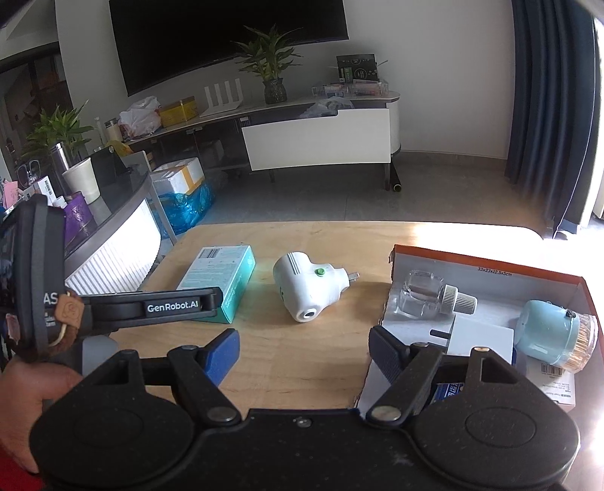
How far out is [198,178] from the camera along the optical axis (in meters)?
1.256

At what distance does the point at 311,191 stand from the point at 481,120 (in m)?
1.030

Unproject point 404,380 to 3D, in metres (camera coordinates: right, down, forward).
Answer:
(0.027, 0.031, 0.069)

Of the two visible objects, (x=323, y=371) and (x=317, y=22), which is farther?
(x=317, y=22)

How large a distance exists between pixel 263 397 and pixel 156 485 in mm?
199

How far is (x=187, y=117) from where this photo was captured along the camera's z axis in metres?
1.292

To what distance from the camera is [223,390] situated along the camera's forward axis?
22.6cm

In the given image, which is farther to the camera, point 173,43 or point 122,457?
point 173,43

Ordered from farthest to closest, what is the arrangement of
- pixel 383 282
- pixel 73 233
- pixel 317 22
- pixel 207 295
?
pixel 317 22 → pixel 73 233 → pixel 383 282 → pixel 207 295

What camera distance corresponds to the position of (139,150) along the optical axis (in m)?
1.255

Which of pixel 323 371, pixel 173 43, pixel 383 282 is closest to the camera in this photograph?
pixel 323 371

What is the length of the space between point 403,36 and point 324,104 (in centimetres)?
61.2

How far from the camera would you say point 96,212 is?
481 millimetres

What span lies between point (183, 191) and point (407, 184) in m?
1.043

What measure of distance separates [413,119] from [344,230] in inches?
49.37

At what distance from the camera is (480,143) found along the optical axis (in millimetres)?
1239

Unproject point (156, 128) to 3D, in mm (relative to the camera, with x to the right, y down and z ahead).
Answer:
(-814, -751, 1272)

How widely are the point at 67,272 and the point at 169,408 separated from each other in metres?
0.490

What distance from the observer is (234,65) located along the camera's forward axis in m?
1.189

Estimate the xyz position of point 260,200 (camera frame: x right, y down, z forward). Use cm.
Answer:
(-20.8, -31.3, 133.5)

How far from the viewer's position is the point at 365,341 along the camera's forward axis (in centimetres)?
24.6

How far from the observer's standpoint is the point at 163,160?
4.265ft

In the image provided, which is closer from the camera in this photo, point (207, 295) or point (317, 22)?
point (207, 295)
